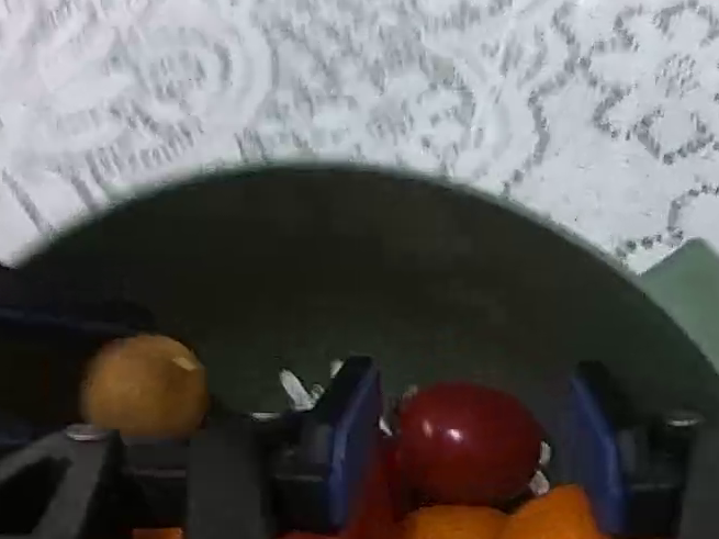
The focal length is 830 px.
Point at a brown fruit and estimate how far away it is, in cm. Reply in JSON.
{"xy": [144, 384], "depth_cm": 15.7}
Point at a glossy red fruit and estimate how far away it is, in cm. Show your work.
Position in the image: (467, 439)
Opposite edges: (397, 443), (541, 443)
Span in pixels = 541 - 397 = 144 px
Physical span ≈ 3.3 cm
Depth = focal length · physical span / span in pixels = 830 · 3.3 / 144 = 19.0 cm
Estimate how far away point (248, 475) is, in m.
0.080
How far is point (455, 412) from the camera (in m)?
0.184
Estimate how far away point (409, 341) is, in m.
0.200
